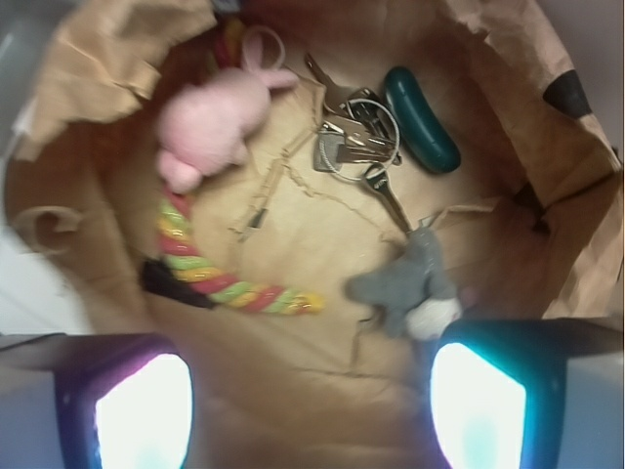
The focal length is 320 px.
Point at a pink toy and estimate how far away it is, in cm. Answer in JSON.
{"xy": [210, 121], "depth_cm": 15.7}
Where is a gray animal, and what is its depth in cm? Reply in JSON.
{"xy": [409, 285], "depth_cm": 18.6}
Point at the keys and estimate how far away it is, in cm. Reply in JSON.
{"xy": [354, 137], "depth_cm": 20.8}
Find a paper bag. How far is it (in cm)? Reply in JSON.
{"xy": [99, 59], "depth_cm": 10.8}
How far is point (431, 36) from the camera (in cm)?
17.3
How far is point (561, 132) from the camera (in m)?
0.137
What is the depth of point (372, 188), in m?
0.206
